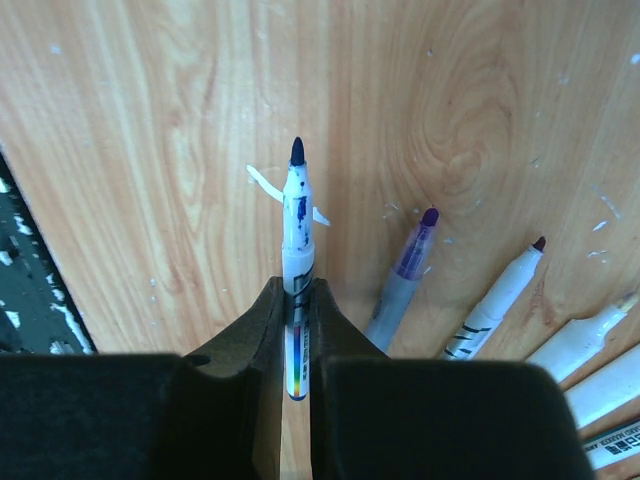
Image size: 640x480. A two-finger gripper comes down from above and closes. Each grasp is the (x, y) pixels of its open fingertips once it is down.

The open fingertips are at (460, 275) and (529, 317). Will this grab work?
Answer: Yes

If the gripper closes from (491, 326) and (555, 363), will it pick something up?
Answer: No

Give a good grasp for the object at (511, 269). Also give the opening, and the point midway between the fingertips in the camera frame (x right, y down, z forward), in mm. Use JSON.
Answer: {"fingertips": [[451, 284], [533, 312]], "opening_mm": 32, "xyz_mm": [63, 22, 140]}

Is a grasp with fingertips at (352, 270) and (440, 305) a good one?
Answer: Yes

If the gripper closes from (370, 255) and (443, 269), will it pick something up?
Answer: Yes

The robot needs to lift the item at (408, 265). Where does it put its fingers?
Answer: [[357, 264], [446, 287]]

